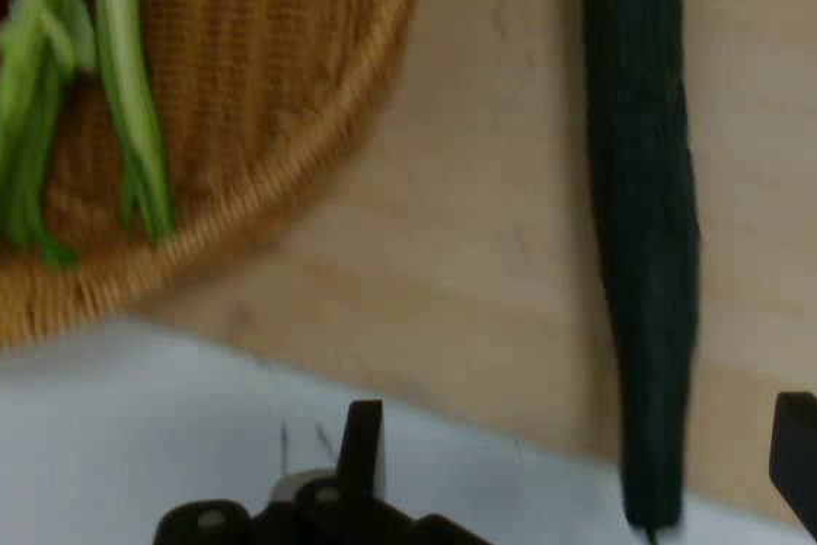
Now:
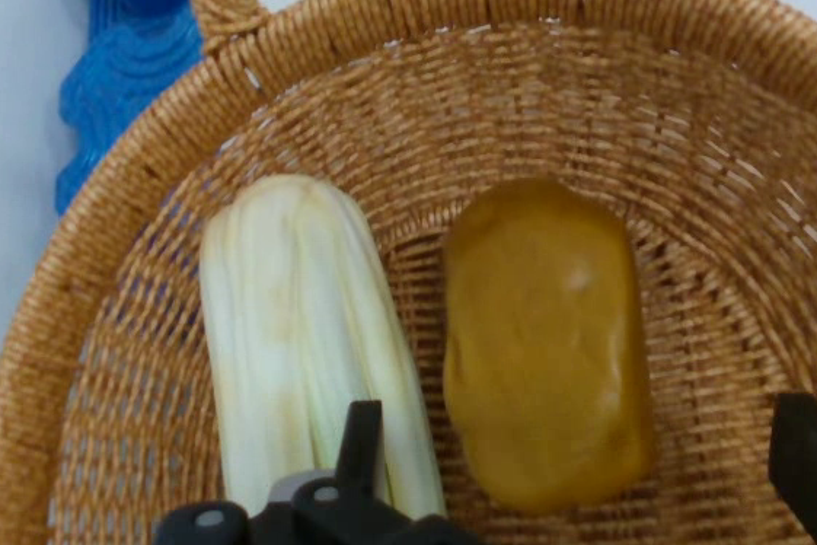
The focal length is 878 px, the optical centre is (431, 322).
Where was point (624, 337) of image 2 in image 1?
out of view
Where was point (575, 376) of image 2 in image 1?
out of view
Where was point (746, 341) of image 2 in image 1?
out of view
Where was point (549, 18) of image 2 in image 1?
out of view
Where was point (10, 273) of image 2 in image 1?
out of view
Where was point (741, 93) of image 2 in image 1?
out of view
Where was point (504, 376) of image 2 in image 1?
out of view
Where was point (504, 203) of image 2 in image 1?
out of view
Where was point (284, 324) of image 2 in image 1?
out of view
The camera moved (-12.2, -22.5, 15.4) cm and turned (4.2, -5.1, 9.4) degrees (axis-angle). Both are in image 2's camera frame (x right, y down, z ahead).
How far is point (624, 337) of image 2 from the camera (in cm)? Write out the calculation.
Same point in image 1: out of view, so can't triangulate
Depth ≈ 22.1 cm
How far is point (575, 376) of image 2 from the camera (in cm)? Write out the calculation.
Same point in image 1: out of view, so can't triangulate
Depth ≈ 22.1 cm
